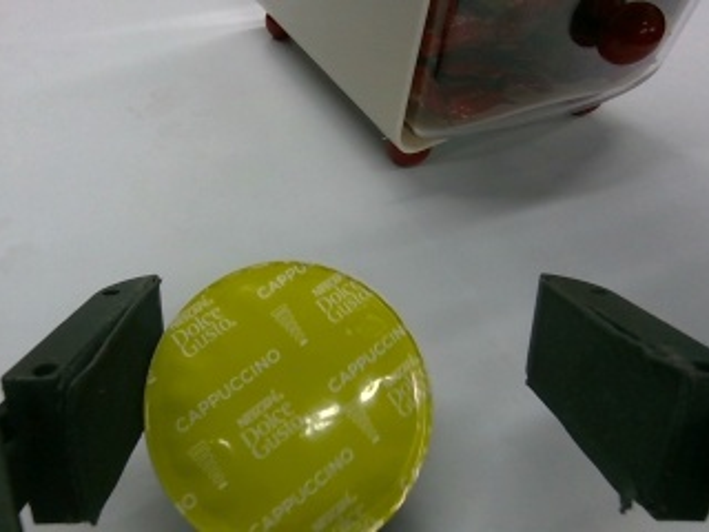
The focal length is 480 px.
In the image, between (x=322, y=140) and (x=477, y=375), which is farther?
(x=322, y=140)

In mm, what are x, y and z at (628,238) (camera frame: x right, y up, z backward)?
(96, 10, -178)

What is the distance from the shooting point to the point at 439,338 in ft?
0.47

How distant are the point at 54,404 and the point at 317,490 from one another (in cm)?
4.7

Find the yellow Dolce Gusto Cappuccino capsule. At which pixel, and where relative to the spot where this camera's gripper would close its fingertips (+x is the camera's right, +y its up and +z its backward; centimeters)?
[286, 395], offset (-1.2, -1.7, 2.5)

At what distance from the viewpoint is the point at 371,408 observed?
9.0 cm

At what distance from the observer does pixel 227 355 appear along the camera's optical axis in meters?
0.08

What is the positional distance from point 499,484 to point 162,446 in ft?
0.27

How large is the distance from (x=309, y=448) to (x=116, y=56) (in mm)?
234

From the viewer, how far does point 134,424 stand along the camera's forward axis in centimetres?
7.7

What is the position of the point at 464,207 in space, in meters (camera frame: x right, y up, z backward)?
(0.040, 0.022, -0.181)

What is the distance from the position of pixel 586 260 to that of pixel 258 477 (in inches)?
5.24

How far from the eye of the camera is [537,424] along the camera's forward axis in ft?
0.42

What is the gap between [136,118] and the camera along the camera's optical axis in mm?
200

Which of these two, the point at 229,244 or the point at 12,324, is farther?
the point at 229,244

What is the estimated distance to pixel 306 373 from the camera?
0.09m

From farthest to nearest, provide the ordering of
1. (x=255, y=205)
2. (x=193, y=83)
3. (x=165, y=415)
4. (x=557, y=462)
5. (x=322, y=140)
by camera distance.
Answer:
(x=193, y=83) → (x=322, y=140) → (x=255, y=205) → (x=557, y=462) → (x=165, y=415)

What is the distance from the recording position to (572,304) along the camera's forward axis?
87mm
